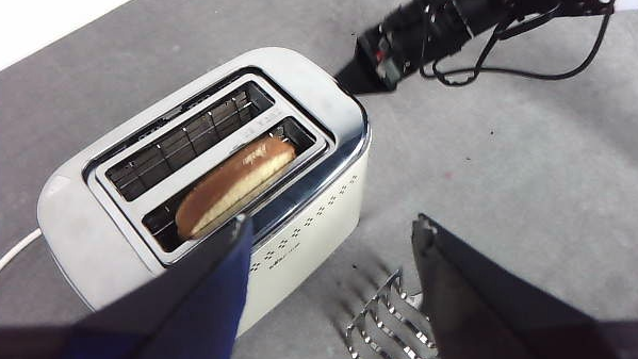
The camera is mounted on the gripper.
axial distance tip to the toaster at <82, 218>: 19.3 cm
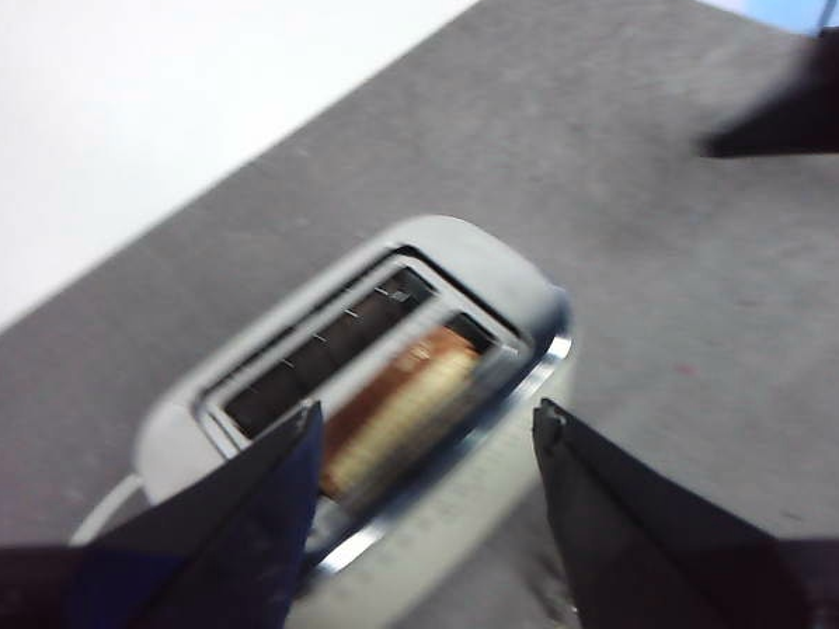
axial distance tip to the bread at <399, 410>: 17.5 cm
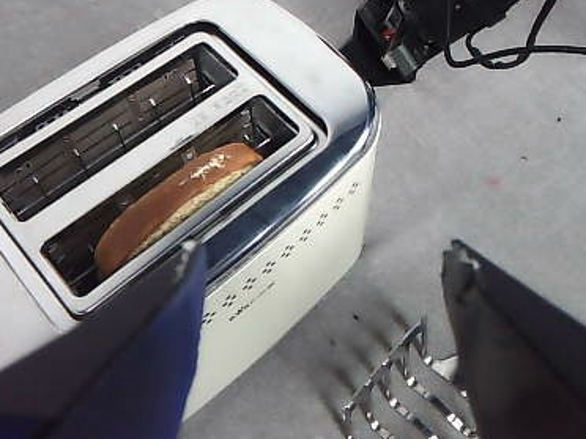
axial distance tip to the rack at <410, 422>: 26.1 cm
